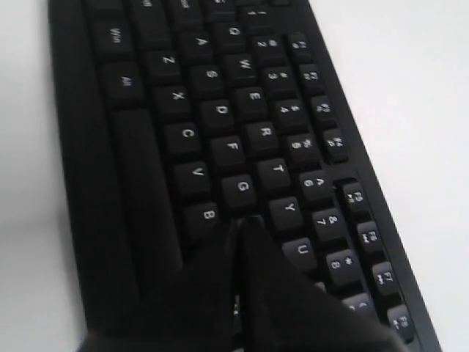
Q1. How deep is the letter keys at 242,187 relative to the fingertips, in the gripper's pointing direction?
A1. approximately 4.8 cm

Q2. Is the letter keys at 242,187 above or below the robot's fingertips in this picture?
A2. above

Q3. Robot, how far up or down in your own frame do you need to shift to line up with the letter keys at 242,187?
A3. 0.5 cm up

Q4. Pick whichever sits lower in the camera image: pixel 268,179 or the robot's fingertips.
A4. the robot's fingertips

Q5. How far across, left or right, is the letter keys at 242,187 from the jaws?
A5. 0.3 cm to the right

